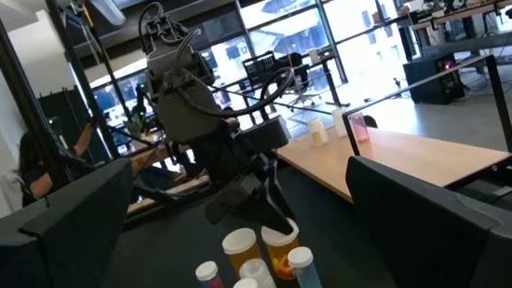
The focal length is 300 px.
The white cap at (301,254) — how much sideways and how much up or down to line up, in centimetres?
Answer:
Right 7.6 centimetres, down 18.7 centimetres
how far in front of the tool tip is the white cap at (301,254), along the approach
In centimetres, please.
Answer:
15.7 centimetres
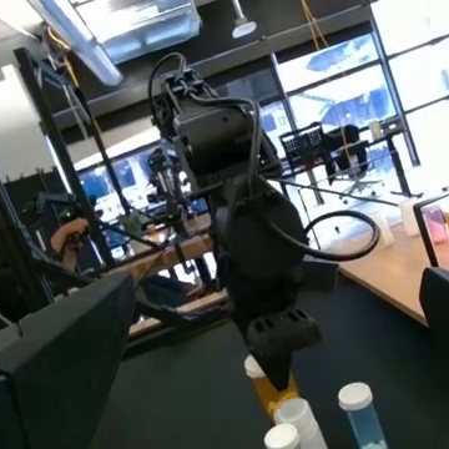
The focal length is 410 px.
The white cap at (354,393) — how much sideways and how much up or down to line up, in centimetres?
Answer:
Right 7.5 centimetres, down 18.8 centimetres
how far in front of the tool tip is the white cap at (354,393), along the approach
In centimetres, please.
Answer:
16.4 centimetres
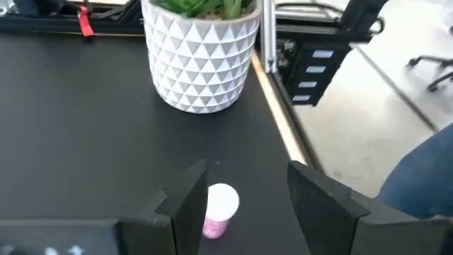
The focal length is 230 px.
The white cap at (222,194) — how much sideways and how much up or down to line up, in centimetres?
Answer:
Left 1.5 centimetres, down 4.9 centimetres
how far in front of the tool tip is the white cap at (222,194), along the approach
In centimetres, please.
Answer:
5.0 centimetres
